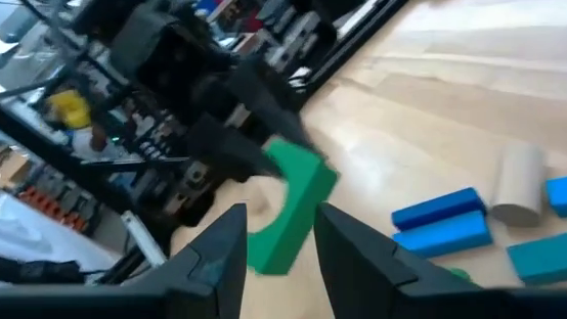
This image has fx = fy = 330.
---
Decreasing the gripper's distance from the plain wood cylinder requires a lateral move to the right.
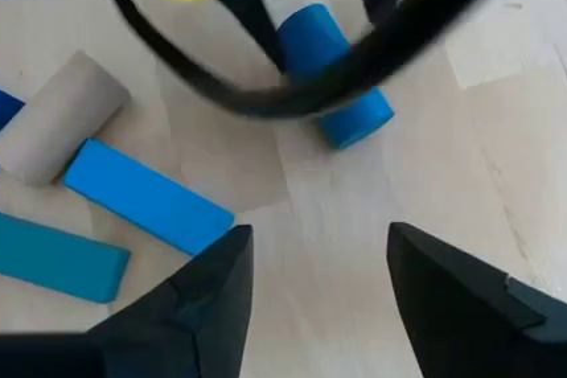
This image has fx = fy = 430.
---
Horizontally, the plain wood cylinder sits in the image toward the left.
